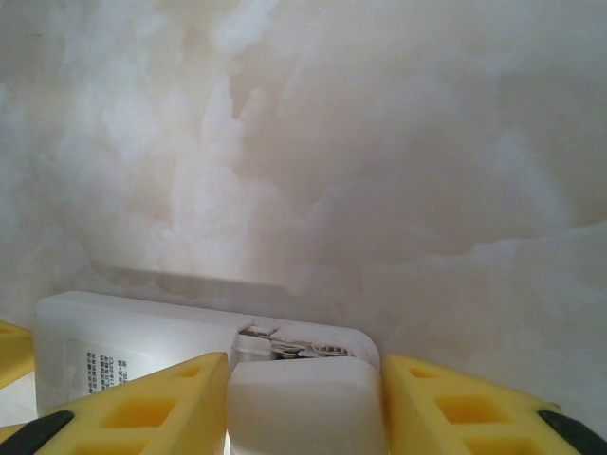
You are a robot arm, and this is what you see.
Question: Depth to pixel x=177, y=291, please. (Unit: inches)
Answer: 5.0 in

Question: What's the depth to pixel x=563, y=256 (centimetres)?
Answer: 8.3 cm

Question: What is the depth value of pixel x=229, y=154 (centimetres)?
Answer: 11.7 cm

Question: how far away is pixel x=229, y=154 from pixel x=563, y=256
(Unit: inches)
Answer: 3.7 in

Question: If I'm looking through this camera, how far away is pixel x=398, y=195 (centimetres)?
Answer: 9.7 cm

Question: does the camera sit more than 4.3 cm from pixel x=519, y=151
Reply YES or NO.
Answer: YES

